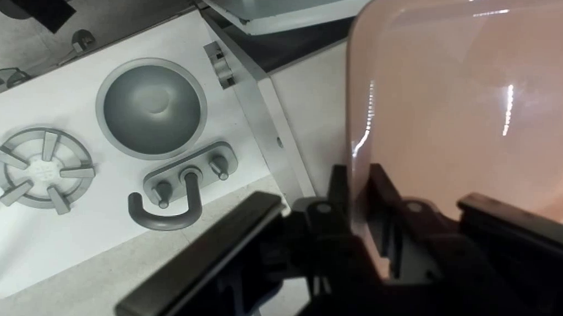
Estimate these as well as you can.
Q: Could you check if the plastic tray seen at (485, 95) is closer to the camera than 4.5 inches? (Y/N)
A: N
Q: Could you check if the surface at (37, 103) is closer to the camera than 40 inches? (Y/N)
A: Y
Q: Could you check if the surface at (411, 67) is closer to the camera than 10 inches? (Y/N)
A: Y
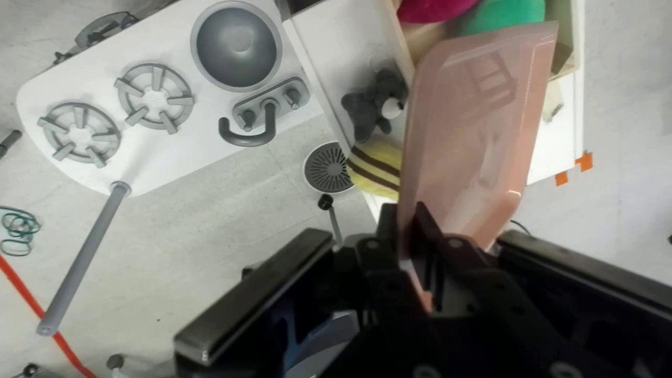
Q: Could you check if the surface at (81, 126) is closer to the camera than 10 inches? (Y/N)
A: N
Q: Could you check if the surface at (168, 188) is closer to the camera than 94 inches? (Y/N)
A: Y
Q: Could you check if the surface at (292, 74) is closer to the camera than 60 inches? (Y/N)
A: Y
